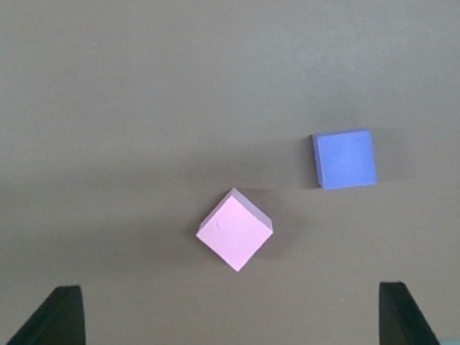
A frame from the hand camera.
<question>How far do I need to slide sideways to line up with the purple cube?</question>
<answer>right: 4.1 inches</answer>
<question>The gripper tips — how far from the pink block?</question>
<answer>approx. 15.5 inches</answer>
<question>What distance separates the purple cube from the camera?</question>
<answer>approx. 21.5 inches</answer>
